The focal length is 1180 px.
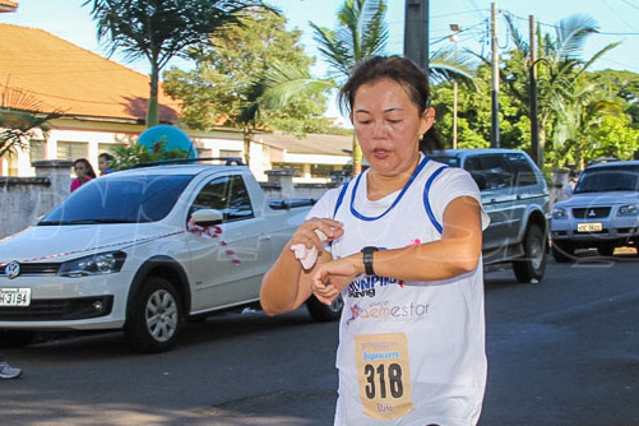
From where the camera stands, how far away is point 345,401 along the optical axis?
3.20m

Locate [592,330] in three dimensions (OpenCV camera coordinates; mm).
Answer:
(2609, 1127, 11229)

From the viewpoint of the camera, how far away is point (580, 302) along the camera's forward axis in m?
13.8

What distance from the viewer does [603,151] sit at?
42.2m

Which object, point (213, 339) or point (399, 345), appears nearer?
point (399, 345)

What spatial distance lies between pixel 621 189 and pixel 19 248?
14.2m

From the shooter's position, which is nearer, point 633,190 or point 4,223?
point 4,223

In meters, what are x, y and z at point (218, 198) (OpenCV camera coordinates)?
(-1.02, -0.15, 11.89)

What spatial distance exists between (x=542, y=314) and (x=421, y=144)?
31.4ft

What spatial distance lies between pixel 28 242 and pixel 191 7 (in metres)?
9.03

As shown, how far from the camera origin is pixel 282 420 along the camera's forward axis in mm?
7427

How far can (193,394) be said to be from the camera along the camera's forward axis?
8415 mm

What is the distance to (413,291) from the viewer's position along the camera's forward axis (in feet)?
10.1

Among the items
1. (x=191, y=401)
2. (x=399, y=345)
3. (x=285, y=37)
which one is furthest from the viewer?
(x=285, y=37)

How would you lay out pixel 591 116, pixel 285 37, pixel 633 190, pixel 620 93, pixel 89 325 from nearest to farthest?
pixel 89 325
pixel 633 190
pixel 591 116
pixel 285 37
pixel 620 93

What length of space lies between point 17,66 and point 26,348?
3544cm

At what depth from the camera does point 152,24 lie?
1892cm

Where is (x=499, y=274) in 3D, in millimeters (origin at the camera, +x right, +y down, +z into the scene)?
(2915, 1002, 19054)

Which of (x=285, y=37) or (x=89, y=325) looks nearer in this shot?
(x=89, y=325)

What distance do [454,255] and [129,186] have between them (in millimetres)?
9033

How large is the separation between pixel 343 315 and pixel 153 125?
1636cm

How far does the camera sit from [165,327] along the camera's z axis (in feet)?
35.0

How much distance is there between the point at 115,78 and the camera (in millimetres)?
48469
